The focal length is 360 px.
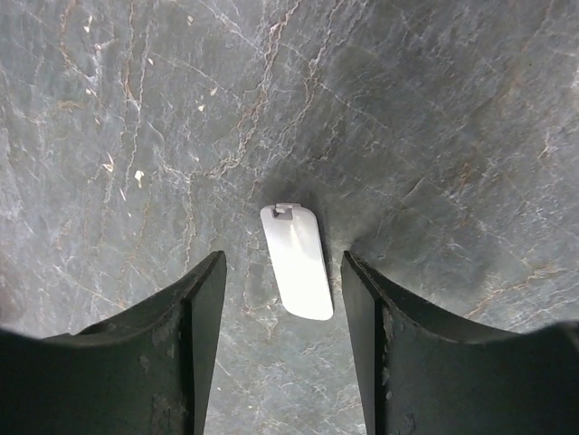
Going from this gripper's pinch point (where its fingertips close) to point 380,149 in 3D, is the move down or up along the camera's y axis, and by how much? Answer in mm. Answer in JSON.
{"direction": "up", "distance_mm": 43}

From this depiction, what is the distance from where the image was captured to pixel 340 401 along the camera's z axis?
0.628ft

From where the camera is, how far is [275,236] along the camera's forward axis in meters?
0.162

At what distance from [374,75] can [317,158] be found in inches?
1.46

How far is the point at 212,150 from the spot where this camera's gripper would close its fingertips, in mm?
62

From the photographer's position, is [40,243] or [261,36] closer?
[261,36]

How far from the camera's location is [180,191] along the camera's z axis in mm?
186

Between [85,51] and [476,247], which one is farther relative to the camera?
[85,51]

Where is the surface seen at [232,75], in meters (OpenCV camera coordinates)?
(-0.022, -0.058, 0.144)

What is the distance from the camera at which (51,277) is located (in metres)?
0.309

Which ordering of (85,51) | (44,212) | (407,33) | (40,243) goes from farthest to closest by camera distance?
1. (40,243)
2. (44,212)
3. (85,51)
4. (407,33)

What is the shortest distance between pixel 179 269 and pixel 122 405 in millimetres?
158

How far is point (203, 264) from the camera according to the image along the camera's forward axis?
0.432 feet

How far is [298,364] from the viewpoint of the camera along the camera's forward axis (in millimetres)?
196

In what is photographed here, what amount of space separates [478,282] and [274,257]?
85mm

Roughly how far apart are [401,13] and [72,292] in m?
0.317

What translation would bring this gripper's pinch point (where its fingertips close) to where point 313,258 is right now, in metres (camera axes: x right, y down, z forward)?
(0.014, 0.000, 0.009)

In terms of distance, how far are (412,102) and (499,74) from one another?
0.083 feet

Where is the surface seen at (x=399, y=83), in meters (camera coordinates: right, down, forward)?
(0.037, -0.044, 0.116)

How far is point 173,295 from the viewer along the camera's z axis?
0.320 ft

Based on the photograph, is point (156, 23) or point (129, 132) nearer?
point (156, 23)

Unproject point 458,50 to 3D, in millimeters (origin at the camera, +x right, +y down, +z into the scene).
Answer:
(51, -50, 105)

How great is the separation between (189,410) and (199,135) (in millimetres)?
116

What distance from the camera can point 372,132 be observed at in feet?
0.414

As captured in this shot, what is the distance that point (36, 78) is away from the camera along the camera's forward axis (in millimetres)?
207

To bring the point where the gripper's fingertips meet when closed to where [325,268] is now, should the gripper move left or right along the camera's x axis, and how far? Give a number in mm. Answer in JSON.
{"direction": "right", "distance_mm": 19}

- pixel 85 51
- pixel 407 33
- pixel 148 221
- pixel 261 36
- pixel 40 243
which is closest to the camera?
pixel 407 33
